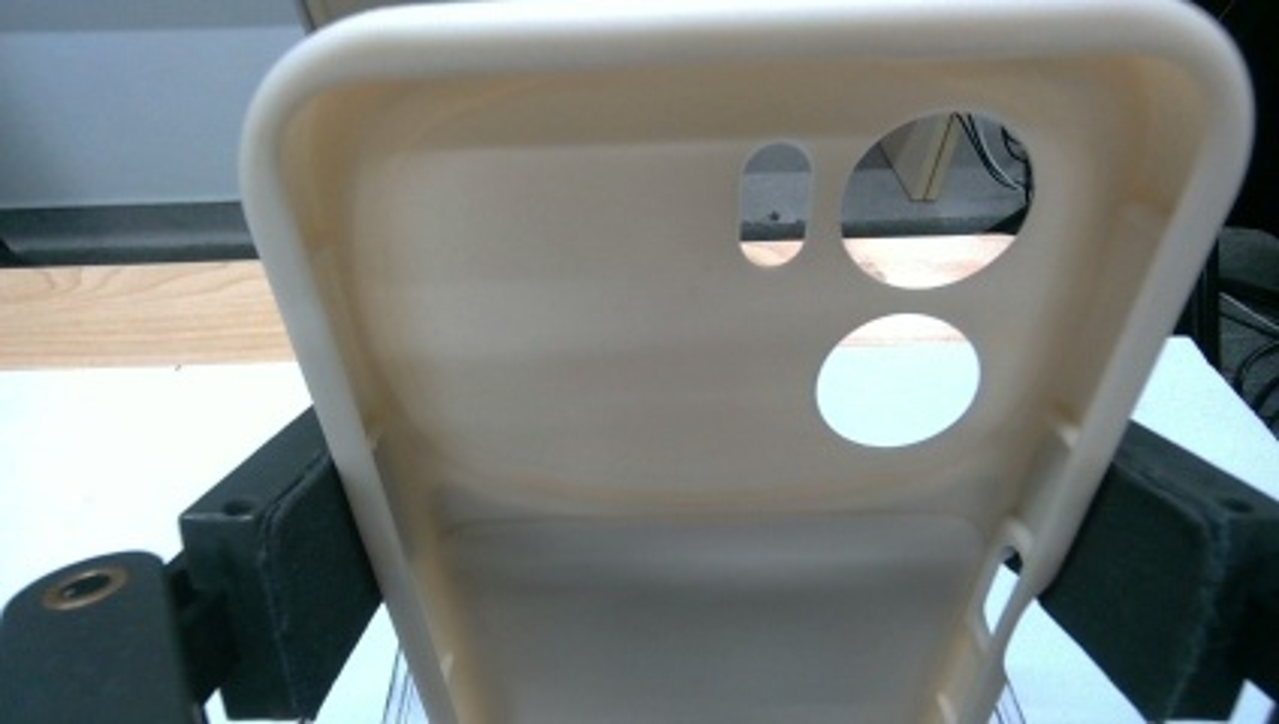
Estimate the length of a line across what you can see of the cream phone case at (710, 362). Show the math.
Physical size ≈ 8.0 cm
Edges: (303, 362), (1153, 362)
Size in the image = 1153 - 303 = 850 px
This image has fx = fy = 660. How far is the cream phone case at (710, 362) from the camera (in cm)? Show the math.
Distance = focal length × physical size / size in the image = 660 × 8.0 / 850 = 6.2 cm
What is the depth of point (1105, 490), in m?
0.070
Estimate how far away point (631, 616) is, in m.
0.086
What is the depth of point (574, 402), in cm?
6.9
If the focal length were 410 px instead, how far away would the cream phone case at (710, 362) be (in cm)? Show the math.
Distance = focal length × physical size / size in the image = 410 × 8.0 / 850 = 3.9 cm
